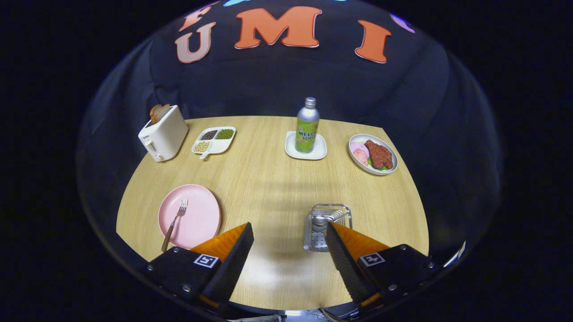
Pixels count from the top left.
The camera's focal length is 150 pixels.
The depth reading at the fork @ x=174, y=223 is 0.27 metres.
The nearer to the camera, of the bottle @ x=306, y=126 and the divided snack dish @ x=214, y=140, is the bottle.
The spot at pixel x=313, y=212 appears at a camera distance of 0.27 metres.
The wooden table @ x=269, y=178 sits 0.40 metres from the camera.
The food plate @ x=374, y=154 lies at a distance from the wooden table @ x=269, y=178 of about 0.35 metres.
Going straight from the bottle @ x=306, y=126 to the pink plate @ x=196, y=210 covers 0.39 metres.
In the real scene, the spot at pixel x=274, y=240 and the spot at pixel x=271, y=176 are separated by 0.20 metres, point to point.
